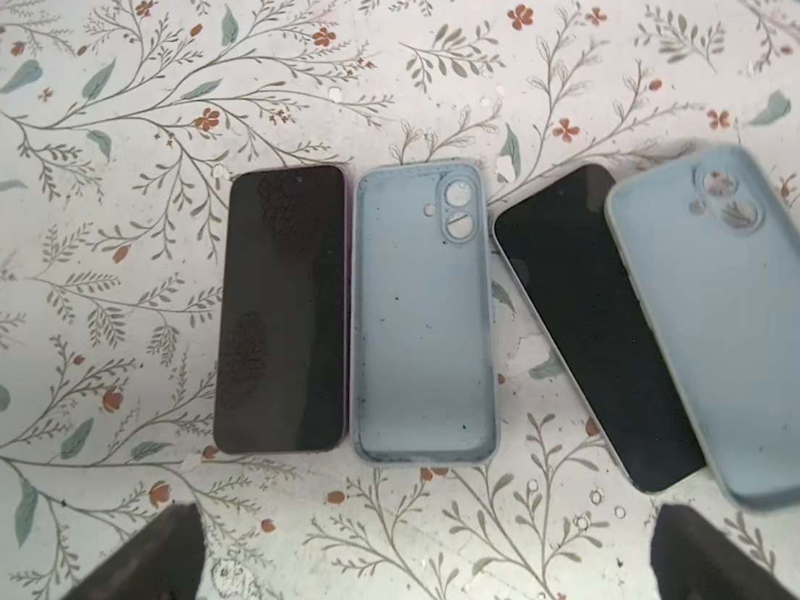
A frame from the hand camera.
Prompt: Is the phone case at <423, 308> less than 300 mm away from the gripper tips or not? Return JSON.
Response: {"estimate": true}

